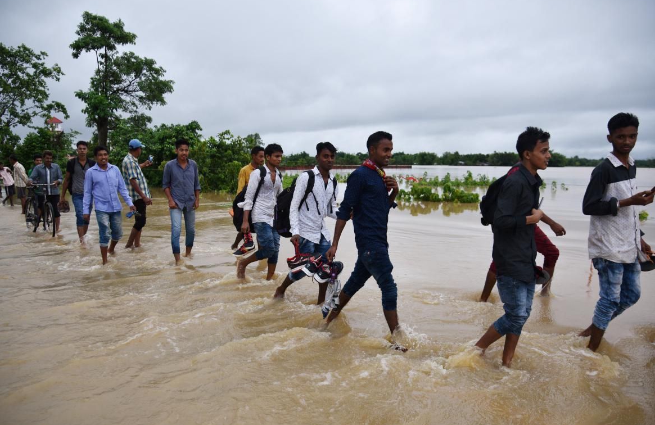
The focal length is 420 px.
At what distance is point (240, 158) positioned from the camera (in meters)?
21.6

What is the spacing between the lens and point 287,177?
2668 centimetres

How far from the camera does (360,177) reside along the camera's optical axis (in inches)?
158

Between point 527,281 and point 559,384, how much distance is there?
87 centimetres

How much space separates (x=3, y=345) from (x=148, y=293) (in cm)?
186

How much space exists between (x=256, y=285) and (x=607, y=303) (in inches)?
171

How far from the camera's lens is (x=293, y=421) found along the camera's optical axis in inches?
113

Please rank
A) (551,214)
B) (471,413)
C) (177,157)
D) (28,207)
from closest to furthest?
1. (471,413)
2. (177,157)
3. (28,207)
4. (551,214)

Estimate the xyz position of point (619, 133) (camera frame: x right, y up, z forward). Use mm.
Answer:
(2638, 714, 3806)

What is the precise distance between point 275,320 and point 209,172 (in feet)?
60.2

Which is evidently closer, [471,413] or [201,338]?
[471,413]

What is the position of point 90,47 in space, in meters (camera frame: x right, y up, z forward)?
(-16.08, 11.18, 28.52)

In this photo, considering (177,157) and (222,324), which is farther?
(177,157)

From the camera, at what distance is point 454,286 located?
6.23 meters

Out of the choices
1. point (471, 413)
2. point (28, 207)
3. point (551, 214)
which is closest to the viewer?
point (471, 413)

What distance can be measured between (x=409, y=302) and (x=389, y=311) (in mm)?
1527

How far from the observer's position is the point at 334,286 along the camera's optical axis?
457cm

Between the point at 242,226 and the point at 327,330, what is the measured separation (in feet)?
7.19

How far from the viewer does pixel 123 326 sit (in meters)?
4.51

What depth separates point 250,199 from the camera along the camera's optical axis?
6023 mm

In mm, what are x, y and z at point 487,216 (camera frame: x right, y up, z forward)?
(1398, -37, 3677)

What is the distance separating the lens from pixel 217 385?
10.8 feet

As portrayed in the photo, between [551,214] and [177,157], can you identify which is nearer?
[177,157]
